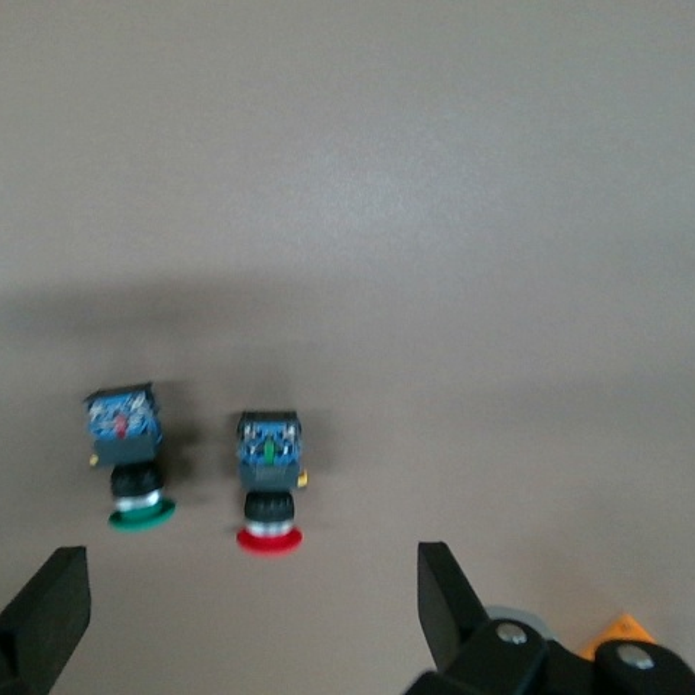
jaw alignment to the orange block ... Right by 229 millimetres / down by 142 millimetres
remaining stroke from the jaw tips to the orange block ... 176 millimetres
